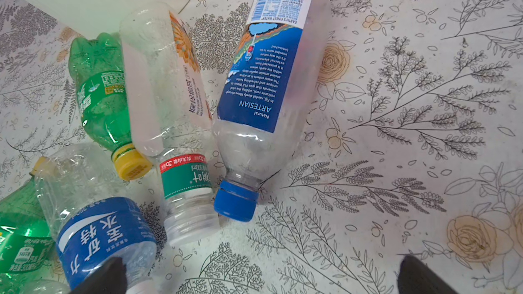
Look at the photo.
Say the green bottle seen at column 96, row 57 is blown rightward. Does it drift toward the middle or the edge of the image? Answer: the middle
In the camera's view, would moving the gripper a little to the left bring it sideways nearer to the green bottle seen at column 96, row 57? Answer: yes
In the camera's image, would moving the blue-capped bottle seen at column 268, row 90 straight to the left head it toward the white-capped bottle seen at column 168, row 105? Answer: yes
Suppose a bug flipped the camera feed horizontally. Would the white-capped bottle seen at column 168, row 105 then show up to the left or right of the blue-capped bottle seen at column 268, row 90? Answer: right
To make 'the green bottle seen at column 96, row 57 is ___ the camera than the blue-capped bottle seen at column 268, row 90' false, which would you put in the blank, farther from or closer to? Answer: closer to
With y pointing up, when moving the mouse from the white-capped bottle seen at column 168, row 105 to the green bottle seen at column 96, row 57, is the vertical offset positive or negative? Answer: positive
